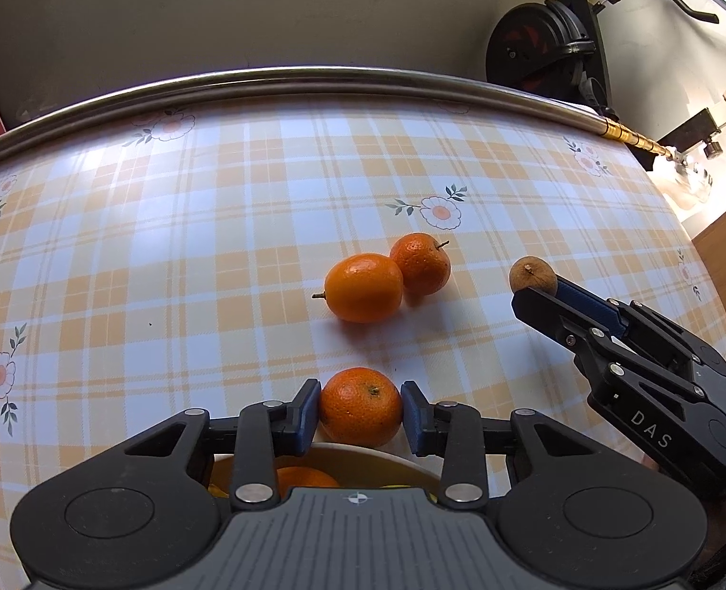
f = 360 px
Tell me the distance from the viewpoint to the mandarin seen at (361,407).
129mm
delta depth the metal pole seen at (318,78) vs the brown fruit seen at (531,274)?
103mm
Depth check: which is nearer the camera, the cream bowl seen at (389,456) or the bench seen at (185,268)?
The cream bowl
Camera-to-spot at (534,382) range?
195mm
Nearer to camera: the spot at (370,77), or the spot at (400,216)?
The spot at (400,216)
